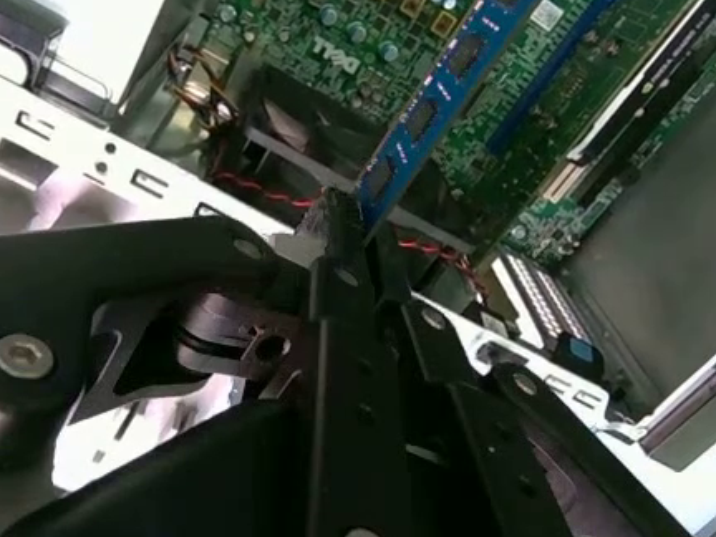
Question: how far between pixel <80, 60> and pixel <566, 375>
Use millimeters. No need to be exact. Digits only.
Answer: 198

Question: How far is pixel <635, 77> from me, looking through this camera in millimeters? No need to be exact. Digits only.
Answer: 283

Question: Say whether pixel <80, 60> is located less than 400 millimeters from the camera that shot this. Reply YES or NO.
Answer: YES

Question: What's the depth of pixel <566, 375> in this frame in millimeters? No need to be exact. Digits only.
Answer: 247

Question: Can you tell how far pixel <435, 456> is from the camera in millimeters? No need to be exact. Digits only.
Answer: 97

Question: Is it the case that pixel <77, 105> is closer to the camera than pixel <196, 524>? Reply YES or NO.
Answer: NO

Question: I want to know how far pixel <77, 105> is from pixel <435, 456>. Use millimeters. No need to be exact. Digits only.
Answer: 162

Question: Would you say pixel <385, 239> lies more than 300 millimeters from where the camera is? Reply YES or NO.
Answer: NO

